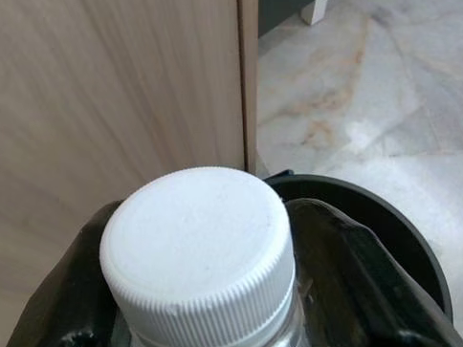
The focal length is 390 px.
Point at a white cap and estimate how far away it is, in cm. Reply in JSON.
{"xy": [197, 261], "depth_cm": 6.0}
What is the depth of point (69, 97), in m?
0.29
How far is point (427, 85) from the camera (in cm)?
80.7
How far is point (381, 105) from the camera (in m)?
0.81
